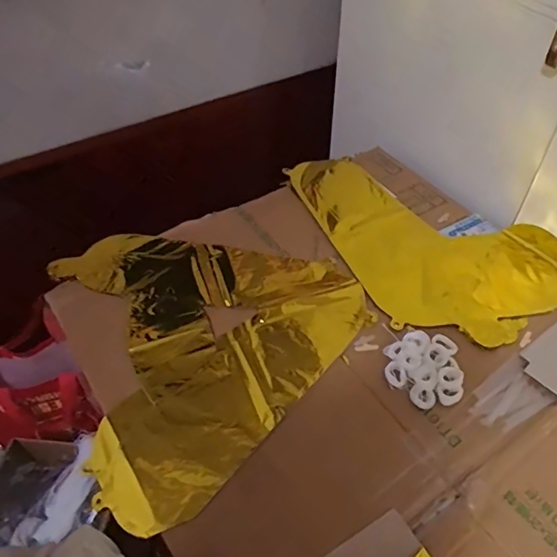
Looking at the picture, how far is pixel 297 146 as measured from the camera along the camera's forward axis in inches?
46.10

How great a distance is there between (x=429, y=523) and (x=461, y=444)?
0.289 ft

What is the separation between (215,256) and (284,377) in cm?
20.6

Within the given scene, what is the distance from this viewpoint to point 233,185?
117.4 centimetres

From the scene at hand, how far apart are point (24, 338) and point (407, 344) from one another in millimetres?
839

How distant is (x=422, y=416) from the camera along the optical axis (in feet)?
1.72

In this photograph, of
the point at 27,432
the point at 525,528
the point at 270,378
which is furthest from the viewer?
the point at 27,432

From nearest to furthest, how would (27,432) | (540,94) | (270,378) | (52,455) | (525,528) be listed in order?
(525,528)
(270,378)
(540,94)
(52,455)
(27,432)

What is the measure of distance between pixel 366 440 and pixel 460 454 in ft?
0.31

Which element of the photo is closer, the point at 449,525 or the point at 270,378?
the point at 449,525

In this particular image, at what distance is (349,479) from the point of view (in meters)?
0.48

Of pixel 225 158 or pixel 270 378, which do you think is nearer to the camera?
pixel 270 378

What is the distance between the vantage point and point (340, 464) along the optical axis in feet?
1.61

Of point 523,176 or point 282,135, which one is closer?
point 523,176

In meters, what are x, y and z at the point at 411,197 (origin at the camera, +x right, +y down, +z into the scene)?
(0.205, -0.125, 0.772)

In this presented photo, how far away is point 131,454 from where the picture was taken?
0.51m

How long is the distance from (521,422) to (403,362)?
0.436 ft

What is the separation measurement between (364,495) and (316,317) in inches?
8.33

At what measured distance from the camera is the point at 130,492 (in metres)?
0.48

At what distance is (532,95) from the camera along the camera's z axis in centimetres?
63.5

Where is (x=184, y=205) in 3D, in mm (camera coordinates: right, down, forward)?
(-216, -169, 1150)

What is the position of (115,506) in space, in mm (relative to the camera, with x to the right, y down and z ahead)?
(-155, 218, 478)

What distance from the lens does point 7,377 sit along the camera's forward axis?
43.27 inches
